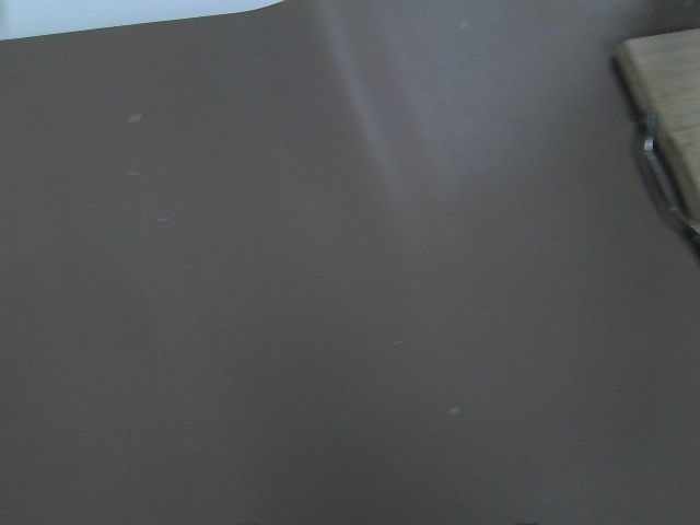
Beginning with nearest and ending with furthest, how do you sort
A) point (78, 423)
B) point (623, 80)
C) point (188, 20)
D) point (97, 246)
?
point (78, 423)
point (97, 246)
point (188, 20)
point (623, 80)

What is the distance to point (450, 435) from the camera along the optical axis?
340 millimetres

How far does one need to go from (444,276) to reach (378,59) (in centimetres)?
17.6

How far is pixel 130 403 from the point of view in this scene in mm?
317

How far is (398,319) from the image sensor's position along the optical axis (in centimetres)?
35.2

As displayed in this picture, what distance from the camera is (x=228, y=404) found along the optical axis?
0.326 m

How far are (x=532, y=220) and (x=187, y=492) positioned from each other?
300 mm

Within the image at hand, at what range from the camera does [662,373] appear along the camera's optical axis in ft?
1.208

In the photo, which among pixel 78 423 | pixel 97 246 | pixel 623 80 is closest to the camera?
pixel 78 423

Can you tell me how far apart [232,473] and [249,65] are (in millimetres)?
286

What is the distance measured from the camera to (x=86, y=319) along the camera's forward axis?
1.068 ft

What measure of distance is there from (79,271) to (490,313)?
0.279 metres

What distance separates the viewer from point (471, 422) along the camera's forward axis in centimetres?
34.4

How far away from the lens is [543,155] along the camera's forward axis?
395mm

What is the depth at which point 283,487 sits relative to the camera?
320mm

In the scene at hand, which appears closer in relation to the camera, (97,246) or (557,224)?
(97,246)

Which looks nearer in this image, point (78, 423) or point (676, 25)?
point (78, 423)

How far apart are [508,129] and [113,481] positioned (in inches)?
14.43

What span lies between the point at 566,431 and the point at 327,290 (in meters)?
0.191

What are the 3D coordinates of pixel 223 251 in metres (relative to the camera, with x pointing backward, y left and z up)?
(-0.347, 0.086, 0.010)

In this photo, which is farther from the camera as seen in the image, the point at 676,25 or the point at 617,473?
the point at 676,25

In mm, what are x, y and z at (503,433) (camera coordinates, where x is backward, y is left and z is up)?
(-345, -104, -114)

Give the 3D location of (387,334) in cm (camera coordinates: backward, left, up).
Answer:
(-34.9, -2.6, -4.7)
